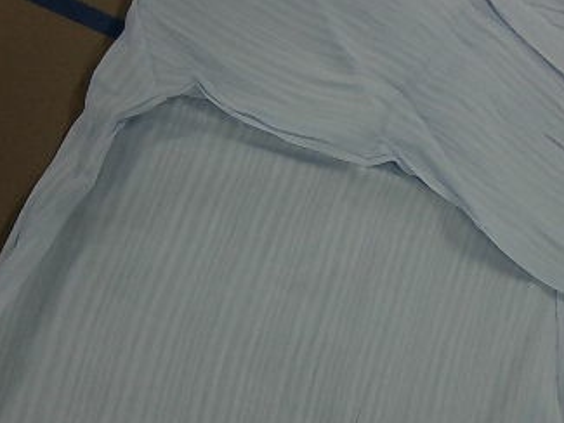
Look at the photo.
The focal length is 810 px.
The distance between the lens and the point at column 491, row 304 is 38.8 centimetres.
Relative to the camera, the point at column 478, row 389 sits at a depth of 37.4 centimetres.
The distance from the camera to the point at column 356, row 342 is 36.3 centimetres.
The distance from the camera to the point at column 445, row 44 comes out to 41.6 centimetres.
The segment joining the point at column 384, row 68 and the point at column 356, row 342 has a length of 13.7 centimetres.
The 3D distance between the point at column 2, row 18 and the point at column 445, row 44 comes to 21.0 centimetres.
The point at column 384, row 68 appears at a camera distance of 40.2 centimetres.
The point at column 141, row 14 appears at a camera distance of 36.7 centimetres.
